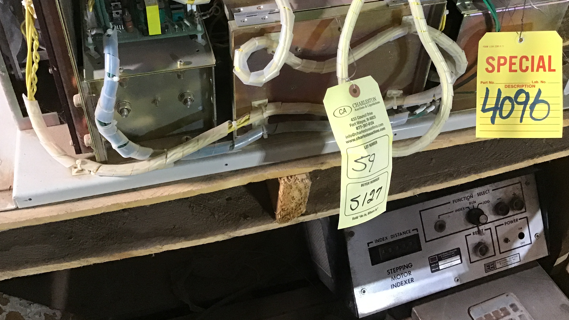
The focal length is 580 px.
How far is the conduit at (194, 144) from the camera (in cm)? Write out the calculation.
Edge pixels: (27, 106), (324, 111)
Actual span: about 33.2 cm
Apparent span = sqrt((324 - 27)^2 + (111 - 106)^2) = 297 px
Depth = focal length * actual span / apparent span = 580 * 33.2 / 297 = 64.8 cm
